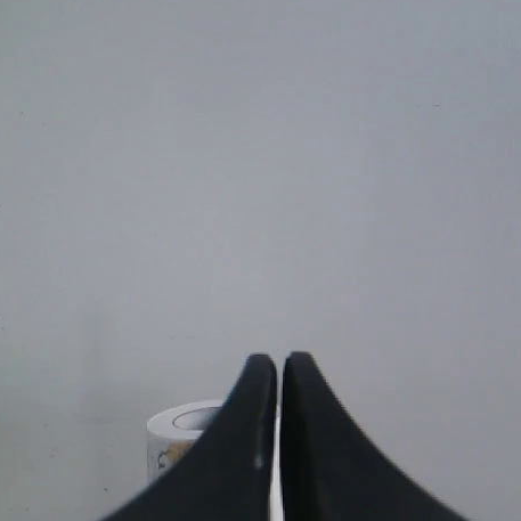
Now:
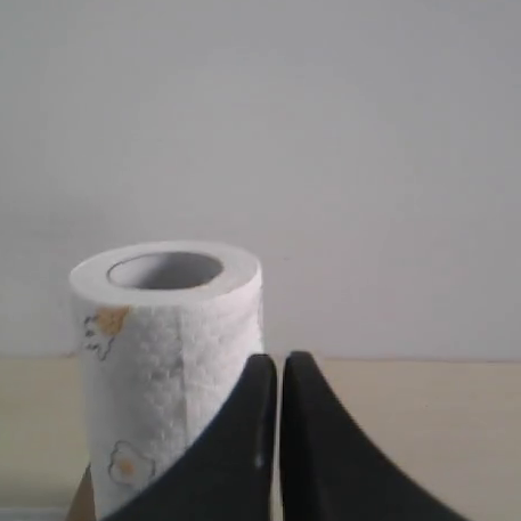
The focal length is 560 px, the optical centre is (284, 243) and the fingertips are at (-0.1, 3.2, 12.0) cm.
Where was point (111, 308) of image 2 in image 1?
[179, 443]
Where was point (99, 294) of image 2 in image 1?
[169, 434]
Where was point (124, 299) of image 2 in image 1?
[189, 435]
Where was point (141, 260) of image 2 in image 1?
[197, 413]
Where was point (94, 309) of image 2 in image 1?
[166, 445]
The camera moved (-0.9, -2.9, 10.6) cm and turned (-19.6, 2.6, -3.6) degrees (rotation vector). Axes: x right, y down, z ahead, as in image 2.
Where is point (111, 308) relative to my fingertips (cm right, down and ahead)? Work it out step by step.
Same point in image 1: (179, 443)
Lens distortion: small
Without the rotation = (179, 443) rotated by (19.6, -2.6, 3.6) degrees = (153, 237)
Parallax in y = 237 - 308 = -71 px
Pixels from centre = 237 - 243 = -6 px
Depth = (focal length * move down - pixels from centre * move ahead) / parallax = (560 * (-2.9) - (-6) * 10.6) / (-71) = (-1624 - (-63.6)) / (-71) = -1560.4 / (-71) = 22.0 cm
Right of the camera = (x - centre x) * depth / focal length = (111 - 284) * 22.0 / 560 = -6.8 cm
Down from the camera = (y - centre y) * depth / focal length = (308 - 243) * 22.0 / 560 = 2.6 cm
From the fingertips = (right, down, depth) - fingertips = (-6.8, 2.6, 22.0) - (-0.1, 3.2, 12.0) = (-6.7, -0.6, 10.0) cm
Between the fingers? no
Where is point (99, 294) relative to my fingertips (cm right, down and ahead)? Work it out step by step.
Same point in image 1: (169, 434)
Lens distortion: small
Without the rotation = (169, 434) rotated by (19.6, -2.6, 3.6) degrees = (143, 229)
Parallax in y = 229 - 294 = -65 px
Pixels from centre = 229 - 243 = -14 px
Depth = (focal length * move down - pixels from centre * move ahead) / parallax = (560 * (-2.9) - (-14) * 10.6) / (-65) = (-1624 - (-148.4)) / (-65) = -1475.6 / (-65) = 22.7 cm
Right of the camera = (x - centre x) * depth / focal length = (99 - 284) * 22.7 / 560 = -7.5 cm
Down from the camera = (y - centre y) * depth / focal length = (294 - 243) * 22.7 / 560 = 2.1 cm
From the fingertips = (right, down, depth) - fingertips = (-7.5, 2.1, 22.7) - (-0.1, 3.2, 12.0) = (-7.4, -1.1, 10.7) cm
Between the fingers? no
